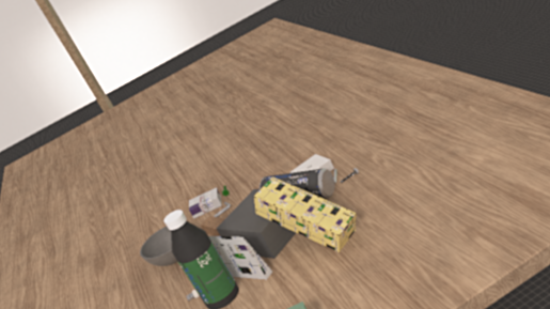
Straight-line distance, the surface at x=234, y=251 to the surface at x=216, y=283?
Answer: Approximately 6.0 centimetres
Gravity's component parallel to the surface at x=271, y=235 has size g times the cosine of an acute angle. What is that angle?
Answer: Approximately 0 degrees
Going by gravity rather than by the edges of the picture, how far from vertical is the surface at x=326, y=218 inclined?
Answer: Approximately 64 degrees
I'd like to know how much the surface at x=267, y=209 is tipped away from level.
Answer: Approximately 89 degrees
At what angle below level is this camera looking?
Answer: Approximately 24 degrees
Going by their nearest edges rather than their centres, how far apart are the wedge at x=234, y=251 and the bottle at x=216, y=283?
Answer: Approximately 1.5 centimetres
